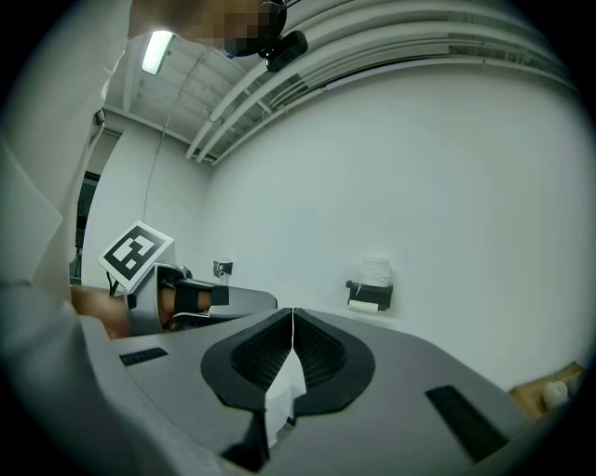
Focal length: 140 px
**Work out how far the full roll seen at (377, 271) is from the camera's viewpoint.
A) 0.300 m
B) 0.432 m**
B

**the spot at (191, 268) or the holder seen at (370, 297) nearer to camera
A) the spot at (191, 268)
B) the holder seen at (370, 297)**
B

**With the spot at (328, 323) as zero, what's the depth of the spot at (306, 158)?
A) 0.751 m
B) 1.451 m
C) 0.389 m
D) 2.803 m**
A

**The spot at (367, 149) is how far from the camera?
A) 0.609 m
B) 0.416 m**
A

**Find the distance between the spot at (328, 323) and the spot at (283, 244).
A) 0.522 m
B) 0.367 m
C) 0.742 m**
C

